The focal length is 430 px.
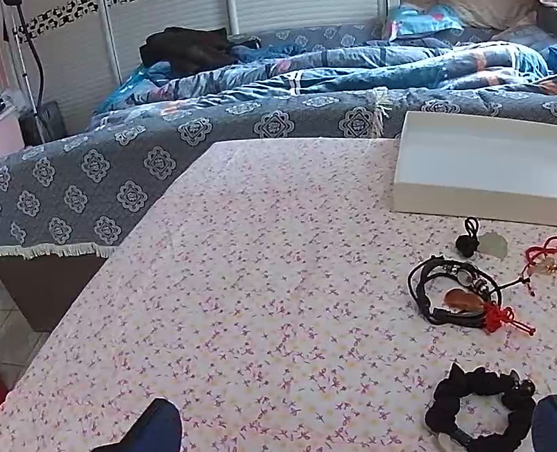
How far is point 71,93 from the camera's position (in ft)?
9.777

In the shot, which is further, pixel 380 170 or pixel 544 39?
pixel 544 39

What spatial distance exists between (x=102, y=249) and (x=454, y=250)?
97.7cm

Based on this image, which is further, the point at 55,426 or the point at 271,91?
the point at 271,91

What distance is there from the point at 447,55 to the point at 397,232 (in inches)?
48.63

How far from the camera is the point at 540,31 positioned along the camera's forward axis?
6.077 feet

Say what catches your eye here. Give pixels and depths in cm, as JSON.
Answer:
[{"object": "blue patterned quilt", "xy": [354, 76], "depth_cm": 143.1}, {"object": "pale pendant", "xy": [482, 242], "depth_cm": 35.8}, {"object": "black scrunchie", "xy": [480, 422], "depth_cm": 21.9}, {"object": "pink floral tablecloth", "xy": [284, 326], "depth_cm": 31.8}, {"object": "white tray", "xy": [527, 173], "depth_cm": 46.6}, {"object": "red knot", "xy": [496, 317], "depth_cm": 26.9}]

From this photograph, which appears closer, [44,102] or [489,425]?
[489,425]

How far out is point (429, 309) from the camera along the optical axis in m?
0.307

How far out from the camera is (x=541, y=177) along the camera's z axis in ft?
1.492

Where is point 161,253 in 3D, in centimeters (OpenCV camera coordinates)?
(-12.0, 2.5, 42.8)

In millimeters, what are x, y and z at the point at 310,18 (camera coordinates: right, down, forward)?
(152, -1327, 2509)

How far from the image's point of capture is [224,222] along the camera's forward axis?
46.1 centimetres

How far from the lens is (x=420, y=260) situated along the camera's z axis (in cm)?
35.9

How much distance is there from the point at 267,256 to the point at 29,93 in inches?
124.74

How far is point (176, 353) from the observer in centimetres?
31.0

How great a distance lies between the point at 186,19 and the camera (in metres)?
2.637

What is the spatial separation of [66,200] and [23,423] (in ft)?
2.868
